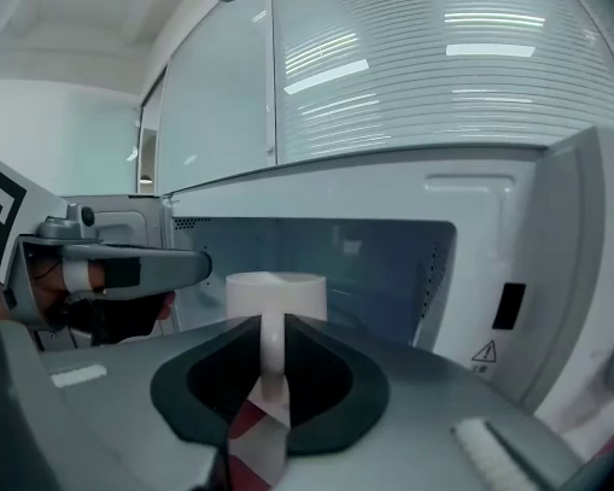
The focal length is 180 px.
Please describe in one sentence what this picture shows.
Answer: A gripper, seen from its own wrist-mounted camera, is positioned at a white mug in front of an open microwave, with part of another gripping device and a hand visible at the left.
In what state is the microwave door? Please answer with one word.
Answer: Open
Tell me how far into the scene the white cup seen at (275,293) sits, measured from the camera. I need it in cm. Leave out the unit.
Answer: 11.0
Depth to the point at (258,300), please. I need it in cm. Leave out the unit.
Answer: 10.9
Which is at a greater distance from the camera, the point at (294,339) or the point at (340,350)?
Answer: point at (294,339)
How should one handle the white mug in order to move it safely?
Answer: Hold it firmly by its handle and keep it upright so that any contents do not spill.
